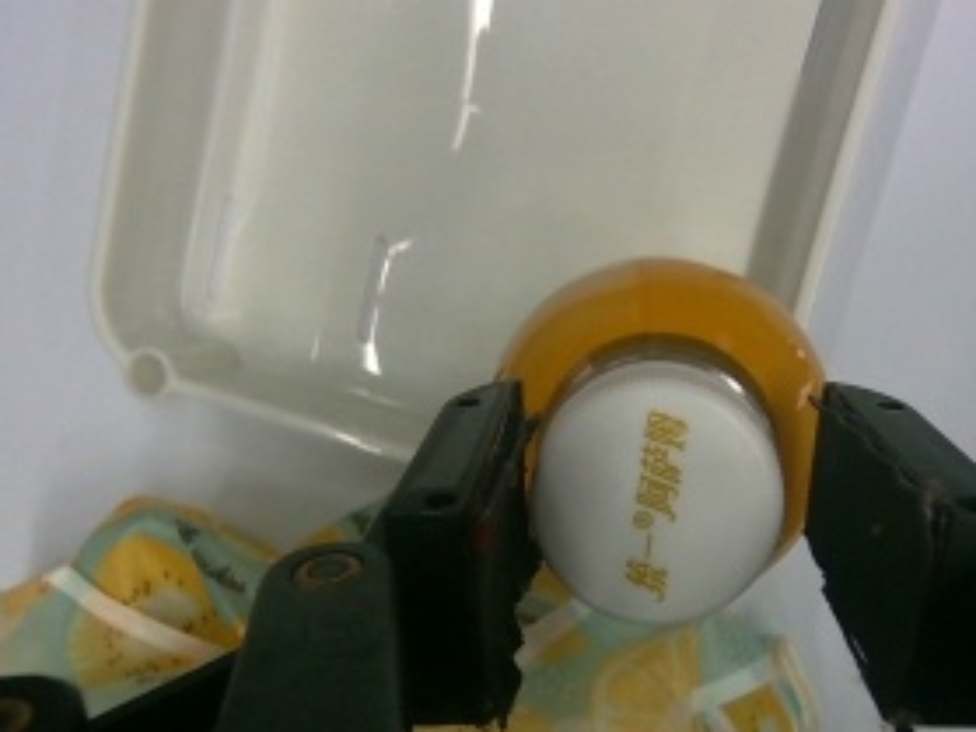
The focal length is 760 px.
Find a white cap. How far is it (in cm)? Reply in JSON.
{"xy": [655, 499], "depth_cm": 9.3}
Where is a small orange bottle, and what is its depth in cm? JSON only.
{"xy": [659, 358], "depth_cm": 9.3}
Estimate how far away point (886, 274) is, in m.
0.240
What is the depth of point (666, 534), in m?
0.094
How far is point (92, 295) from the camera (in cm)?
22.5
